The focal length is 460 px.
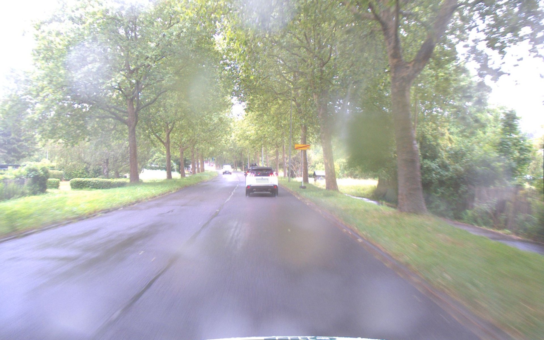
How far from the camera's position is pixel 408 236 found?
9.17 m

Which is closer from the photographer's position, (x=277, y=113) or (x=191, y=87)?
(x=191, y=87)

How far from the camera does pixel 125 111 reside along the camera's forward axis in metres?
35.0

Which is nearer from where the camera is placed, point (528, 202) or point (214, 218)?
point (214, 218)

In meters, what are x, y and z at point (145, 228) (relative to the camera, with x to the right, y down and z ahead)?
(-3.26, 1.46, 11.40)

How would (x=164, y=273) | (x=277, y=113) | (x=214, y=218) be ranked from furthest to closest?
(x=277, y=113), (x=214, y=218), (x=164, y=273)

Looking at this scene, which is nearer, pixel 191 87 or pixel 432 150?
pixel 432 150

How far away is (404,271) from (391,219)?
5.13 m

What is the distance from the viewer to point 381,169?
36.6 metres

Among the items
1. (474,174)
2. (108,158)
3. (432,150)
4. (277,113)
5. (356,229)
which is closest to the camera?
(356,229)

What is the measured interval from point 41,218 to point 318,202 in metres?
9.94

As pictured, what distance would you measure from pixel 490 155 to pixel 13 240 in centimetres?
2110

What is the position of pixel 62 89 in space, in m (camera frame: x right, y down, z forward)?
(-12.18, -4.21, 26.00)

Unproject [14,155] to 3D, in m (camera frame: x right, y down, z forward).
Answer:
(-45.87, -1.92, 79.94)

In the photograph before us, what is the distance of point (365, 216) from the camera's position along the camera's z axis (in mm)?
12835

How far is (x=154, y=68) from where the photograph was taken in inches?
1343

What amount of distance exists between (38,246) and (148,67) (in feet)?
87.9

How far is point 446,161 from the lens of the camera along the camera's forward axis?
2653 centimetres

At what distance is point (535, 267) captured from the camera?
6.69 metres

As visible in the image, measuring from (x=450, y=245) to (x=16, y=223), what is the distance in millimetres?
9227

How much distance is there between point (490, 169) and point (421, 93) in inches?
222

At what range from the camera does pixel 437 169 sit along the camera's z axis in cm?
2585

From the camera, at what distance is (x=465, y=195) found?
23.8 meters
